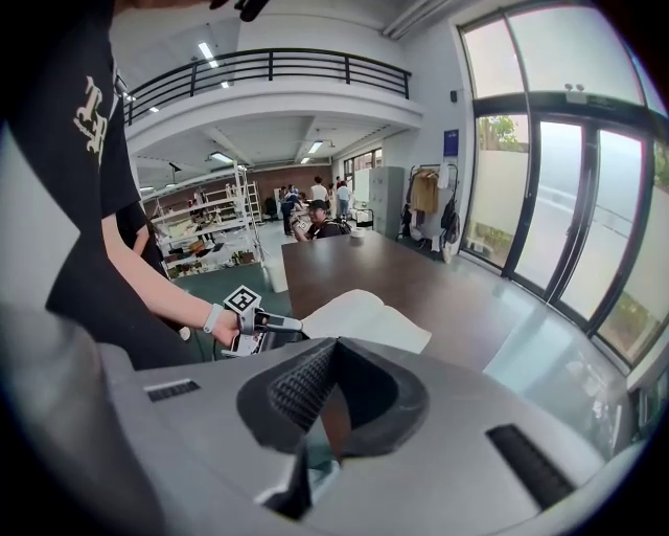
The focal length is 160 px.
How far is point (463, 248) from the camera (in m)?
2.56
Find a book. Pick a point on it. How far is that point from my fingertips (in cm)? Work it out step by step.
Where the fingertips would meet: at (327, 337), depth ≈ 10.7 cm
Book: at (356, 315), depth ≈ 46.1 cm
Ahead = object depth − fingertip depth = 46.1 − 10.7 = 35.4 cm
Right of the fingertips ≈ 6.7 cm
Down from the fingertips ≈ 10.5 cm
Straight-line distance = √(ahead² + right² + down²) = √(35.4² + 6.7² + 10.5²) = 37.5 cm
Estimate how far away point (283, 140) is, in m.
3.73
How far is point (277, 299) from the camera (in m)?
1.80
